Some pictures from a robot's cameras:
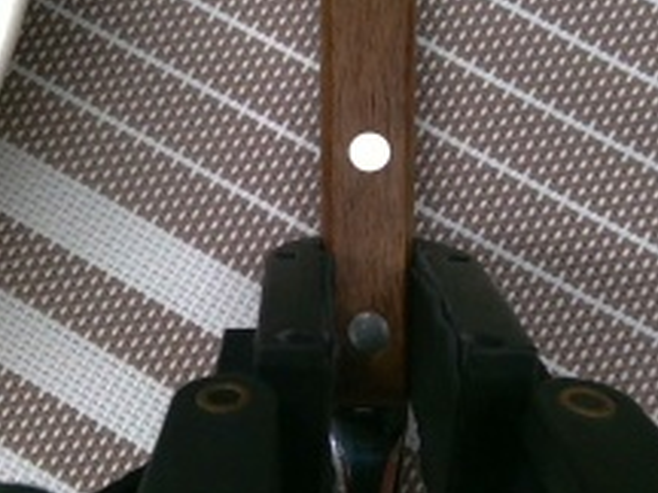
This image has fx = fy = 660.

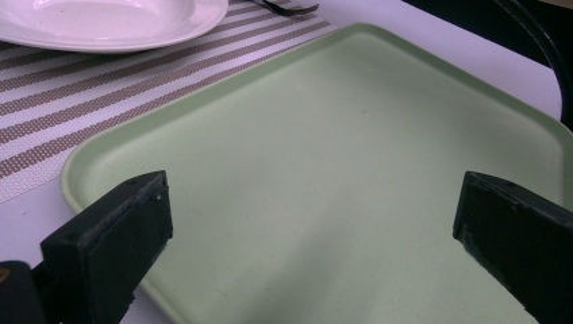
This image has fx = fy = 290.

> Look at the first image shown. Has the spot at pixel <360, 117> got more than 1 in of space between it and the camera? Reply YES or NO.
YES.
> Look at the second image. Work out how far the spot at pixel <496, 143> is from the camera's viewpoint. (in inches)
10.9 in.
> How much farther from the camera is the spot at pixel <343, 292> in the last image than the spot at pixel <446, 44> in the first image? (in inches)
1.3 in.
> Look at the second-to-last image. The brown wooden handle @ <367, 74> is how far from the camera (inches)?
3.4 in.
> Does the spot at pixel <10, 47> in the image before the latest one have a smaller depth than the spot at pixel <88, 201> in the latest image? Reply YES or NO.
YES.
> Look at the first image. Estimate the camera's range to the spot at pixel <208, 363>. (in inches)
4.4 in.
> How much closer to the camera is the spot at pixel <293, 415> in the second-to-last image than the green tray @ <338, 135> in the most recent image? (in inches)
6.3 in.
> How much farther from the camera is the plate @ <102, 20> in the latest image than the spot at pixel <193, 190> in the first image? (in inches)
5.4 in.
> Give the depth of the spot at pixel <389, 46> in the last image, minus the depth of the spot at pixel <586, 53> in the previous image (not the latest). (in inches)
9.9 in.
